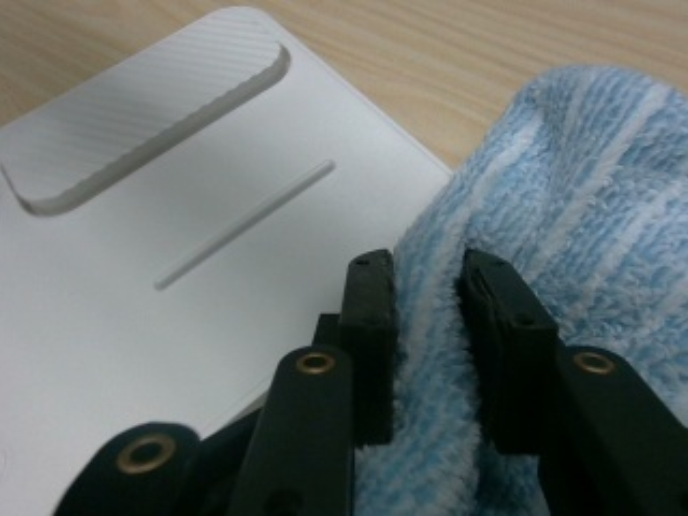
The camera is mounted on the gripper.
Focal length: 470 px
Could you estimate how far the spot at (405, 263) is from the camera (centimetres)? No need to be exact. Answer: 10 cm
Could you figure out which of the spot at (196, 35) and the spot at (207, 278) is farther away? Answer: The spot at (196, 35)
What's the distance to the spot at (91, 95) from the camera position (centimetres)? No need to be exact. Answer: 19 cm
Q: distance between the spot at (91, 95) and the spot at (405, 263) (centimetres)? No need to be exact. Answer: 16 cm
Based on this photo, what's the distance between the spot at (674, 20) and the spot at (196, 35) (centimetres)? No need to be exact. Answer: 19 cm
